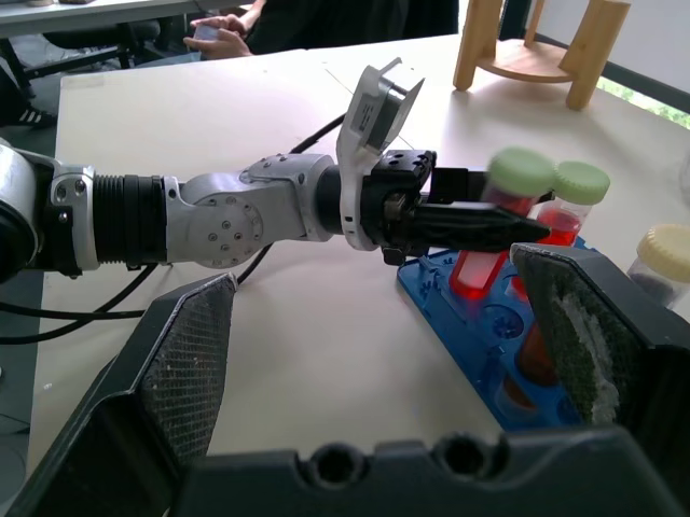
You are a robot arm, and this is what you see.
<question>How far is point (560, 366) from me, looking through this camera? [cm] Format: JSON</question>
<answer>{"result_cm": 8.3}</answer>
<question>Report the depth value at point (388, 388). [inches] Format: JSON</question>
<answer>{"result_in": 10.6}</answer>
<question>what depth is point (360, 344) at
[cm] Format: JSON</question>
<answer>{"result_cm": 29.2}</answer>
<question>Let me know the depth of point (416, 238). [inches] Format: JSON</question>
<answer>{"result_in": 9.7}</answer>
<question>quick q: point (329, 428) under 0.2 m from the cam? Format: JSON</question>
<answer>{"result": false}</answer>
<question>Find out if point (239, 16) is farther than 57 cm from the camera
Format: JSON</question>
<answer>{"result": true}</answer>
